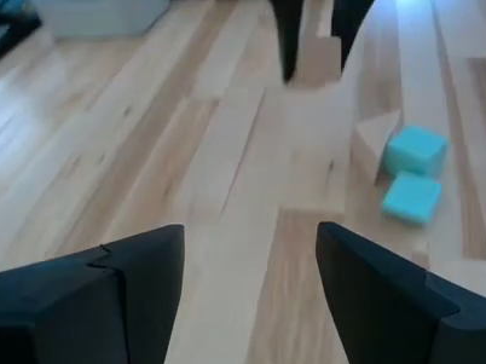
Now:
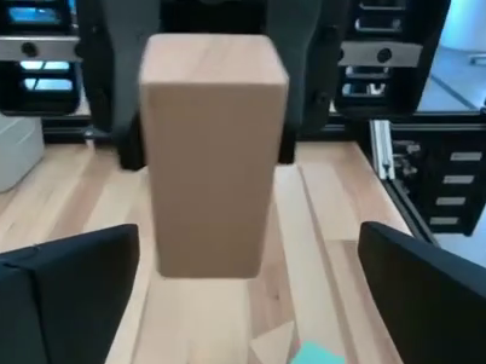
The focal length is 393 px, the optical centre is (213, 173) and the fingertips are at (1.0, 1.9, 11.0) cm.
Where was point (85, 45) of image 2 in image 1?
out of view
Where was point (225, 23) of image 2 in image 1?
out of view
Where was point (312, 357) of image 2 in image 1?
[414, 134]
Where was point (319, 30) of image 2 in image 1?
out of view
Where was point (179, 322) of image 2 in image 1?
[290, 120]
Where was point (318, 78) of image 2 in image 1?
out of view
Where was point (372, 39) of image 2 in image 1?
out of view
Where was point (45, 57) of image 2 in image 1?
out of view
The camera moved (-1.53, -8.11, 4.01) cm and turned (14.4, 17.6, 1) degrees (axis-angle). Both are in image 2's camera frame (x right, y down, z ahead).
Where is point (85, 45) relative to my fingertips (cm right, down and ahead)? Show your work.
Match in image 1: out of view, so can't triangulate
Depth: about 13.9 cm
Right of the camera = (x - centre x) * depth / focal length = (85 - 213) * 13.9 / 393 = -4.5 cm
Down from the camera = (y - centre y) * depth / focal length = (45 - 173) * 13.9 / 393 = -4.5 cm
Offset = (right, down, depth) - fingertips = (-4.5, -4.5, 13.9) - (1.0, 1.9, 11.0) = (-5.5, -6.4, 2.9) cm
Is that point where the fingertips would close? no
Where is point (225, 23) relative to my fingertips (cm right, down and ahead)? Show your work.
Match in image 1: out of view, so can't triangulate
Depth: about 15.1 cm
Right of the camera = (x - centre x) * depth / focal length = (225 - 213) * 15.1 / 393 = 0.5 cm
Down from the camera = (y - centre y) * depth / focal length = (23 - 173) * 15.1 / 393 = -5.8 cm
Offset = (right, down, depth) - fingertips = (0.5, -5.8, 15.1) - (1.0, 1.9, 11.0) = (-0.5, -7.7, 4.1) cm
Is that point where the fingertips would close? no
